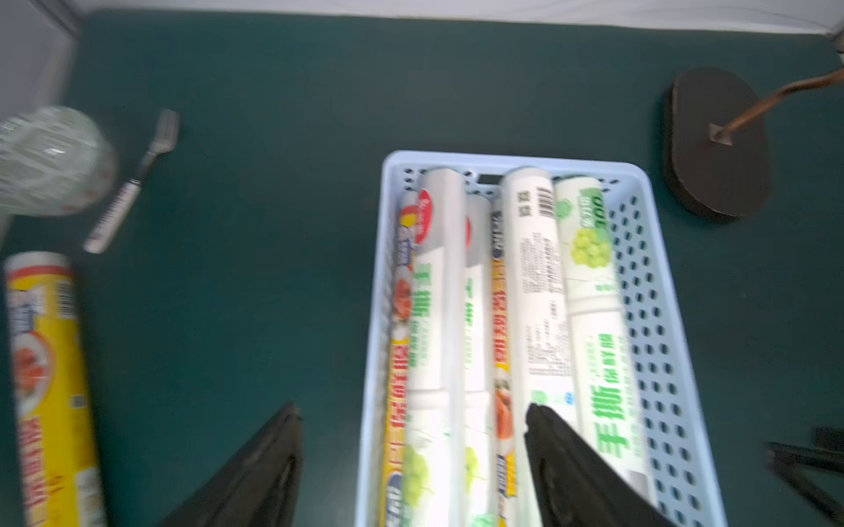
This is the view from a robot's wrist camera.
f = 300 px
Lining up with the light-blue basket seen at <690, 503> — what's the left/right and up/down move for the gripper? Report lengths in m. Positive means left and down.
(-0.204, 0.166)
How much farther forward along the gripper's pointing direction is the light-blue basket than the fingertips? Report lengths in m.
0.057
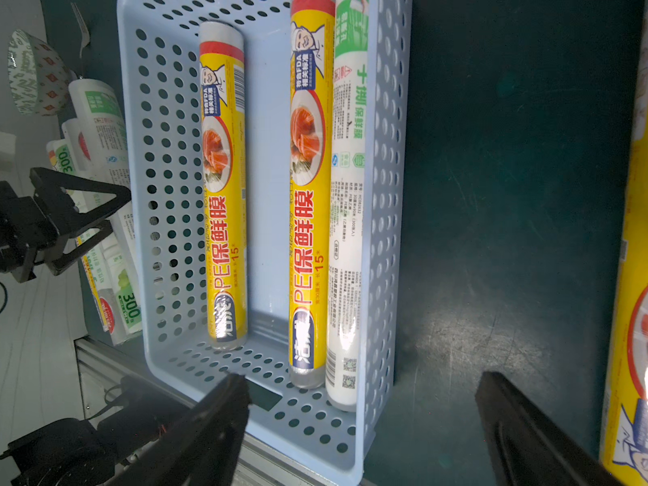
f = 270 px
Lining up with the basket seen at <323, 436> — what's the left/right and up/down move for the gripper? Report lengths in m. Use signs: + is left and down.
(0.028, 0.127)
How much farther forward along the gripper's pointing direction is the basket than the fingertips? Report lengths in m.
0.059
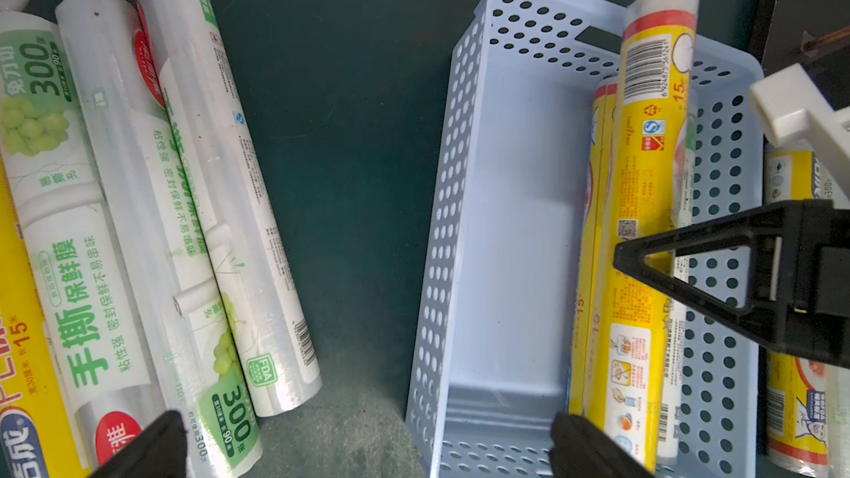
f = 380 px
Lining up with the yellow roll seen at <662, 14> — what's the left/right and up/down move for the gripper? Report lengths in m. Positive means left and down.
(-0.186, -0.093)
How much farther forward along the gripper's pointing direction is the white roll seen at <273, 339> than the fingertips? Report lengths in m.
0.123
